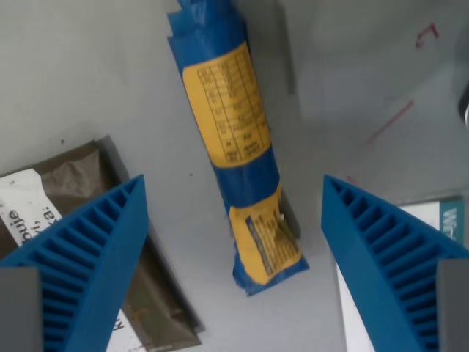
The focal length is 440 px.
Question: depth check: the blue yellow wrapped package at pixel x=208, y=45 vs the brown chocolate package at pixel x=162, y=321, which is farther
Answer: My answer is the brown chocolate package.

